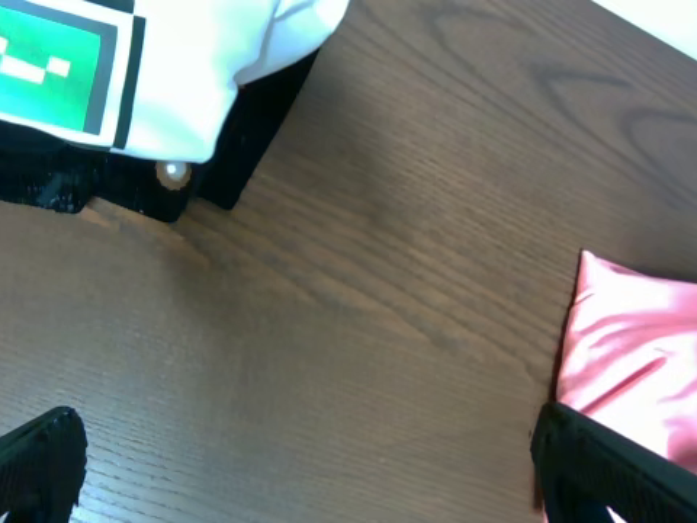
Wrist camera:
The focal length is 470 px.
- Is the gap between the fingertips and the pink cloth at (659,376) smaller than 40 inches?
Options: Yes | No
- Yes
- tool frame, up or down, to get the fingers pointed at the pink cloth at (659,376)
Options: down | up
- down
